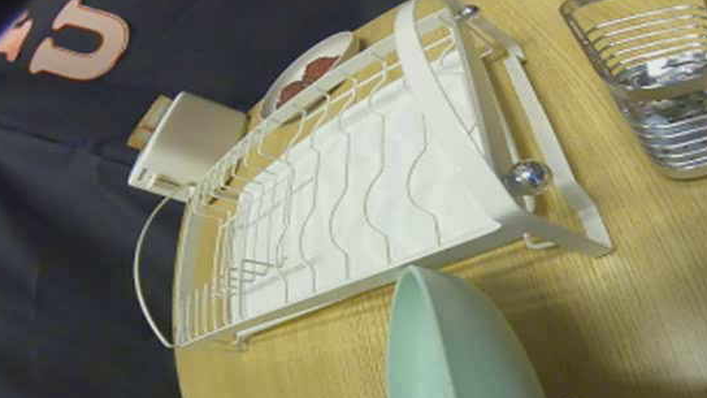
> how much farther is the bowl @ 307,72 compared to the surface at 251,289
14.0cm
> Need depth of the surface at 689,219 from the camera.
17.4cm
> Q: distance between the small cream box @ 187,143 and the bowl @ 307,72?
22.2cm
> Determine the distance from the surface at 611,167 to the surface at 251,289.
39.5cm
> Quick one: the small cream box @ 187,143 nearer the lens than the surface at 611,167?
no
